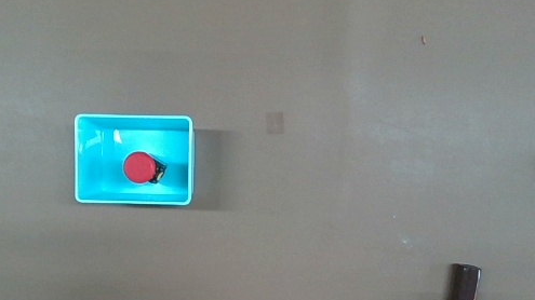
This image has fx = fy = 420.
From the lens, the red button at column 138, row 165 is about 49.9 centimeters away.
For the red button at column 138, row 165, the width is 3.7 centimeters.
